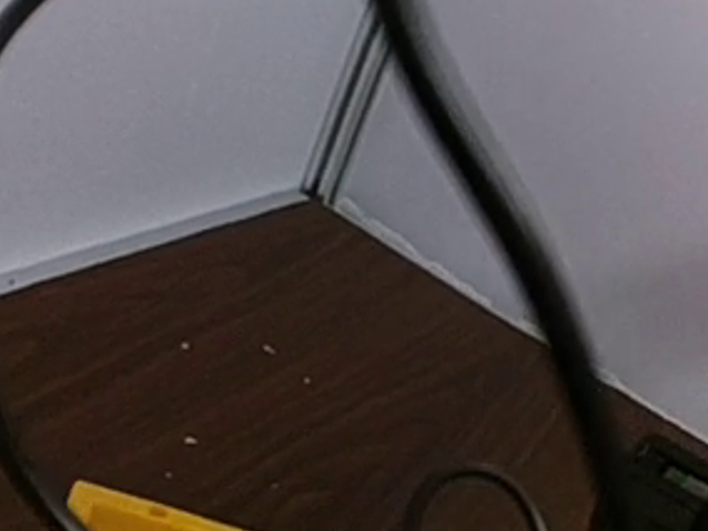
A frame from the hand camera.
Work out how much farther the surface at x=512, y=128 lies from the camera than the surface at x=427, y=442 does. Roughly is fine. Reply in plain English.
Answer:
The surface at x=512, y=128 is farther from the camera than the surface at x=427, y=442 by 192 millimetres.
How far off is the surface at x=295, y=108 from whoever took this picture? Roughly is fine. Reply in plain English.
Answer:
The camera sees the surface at x=295, y=108 at a depth of 747 millimetres.
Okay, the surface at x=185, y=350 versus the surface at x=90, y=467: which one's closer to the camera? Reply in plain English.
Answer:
Looking at the surface at x=185, y=350 and the surface at x=90, y=467, the camera sits closer to the surface at x=90, y=467.
